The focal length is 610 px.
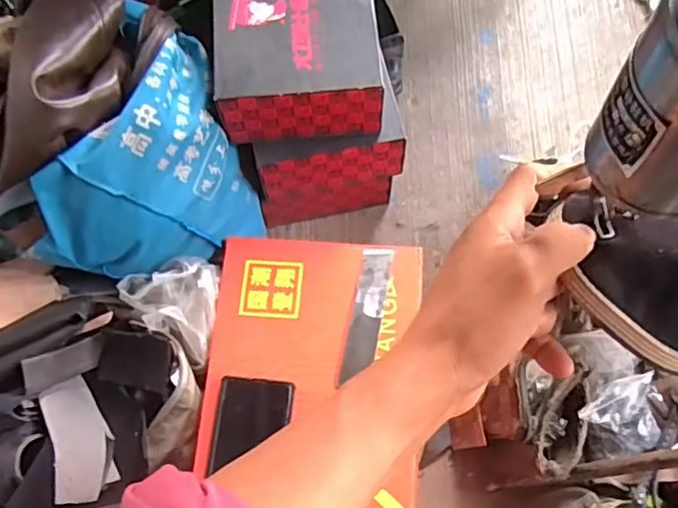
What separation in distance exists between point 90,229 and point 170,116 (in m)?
0.13

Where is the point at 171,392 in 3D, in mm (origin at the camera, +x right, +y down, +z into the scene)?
(-170, 143, 612)

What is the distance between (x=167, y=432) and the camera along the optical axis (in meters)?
0.62

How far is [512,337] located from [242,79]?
427 millimetres

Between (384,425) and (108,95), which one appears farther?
(108,95)

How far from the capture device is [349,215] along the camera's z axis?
2.647 ft

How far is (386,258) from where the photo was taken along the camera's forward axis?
65.6 cm

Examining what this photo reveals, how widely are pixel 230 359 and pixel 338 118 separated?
10.79 inches

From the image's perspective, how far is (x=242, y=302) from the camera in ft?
2.11

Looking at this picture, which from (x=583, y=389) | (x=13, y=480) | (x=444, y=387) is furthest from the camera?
(x=583, y=389)

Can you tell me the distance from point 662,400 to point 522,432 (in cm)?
17.5

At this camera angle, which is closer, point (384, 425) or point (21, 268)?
point (384, 425)

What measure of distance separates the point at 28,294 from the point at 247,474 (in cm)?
45.6

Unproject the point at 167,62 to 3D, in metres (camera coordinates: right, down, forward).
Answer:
(-0.163, -0.180, 0.599)

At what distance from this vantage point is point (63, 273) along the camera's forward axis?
65.1 centimetres

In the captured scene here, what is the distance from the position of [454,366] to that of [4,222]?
53.3 cm

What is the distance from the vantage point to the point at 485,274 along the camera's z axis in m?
0.28

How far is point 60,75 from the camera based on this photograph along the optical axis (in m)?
0.56

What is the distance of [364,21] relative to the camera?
0.63m

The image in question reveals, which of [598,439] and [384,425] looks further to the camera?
[598,439]

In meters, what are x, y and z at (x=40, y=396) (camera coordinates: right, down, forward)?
(-0.289, 0.140, 0.586)

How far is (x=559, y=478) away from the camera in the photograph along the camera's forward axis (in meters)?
0.58

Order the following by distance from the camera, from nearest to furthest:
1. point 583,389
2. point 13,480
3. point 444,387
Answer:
point 444,387 → point 13,480 → point 583,389
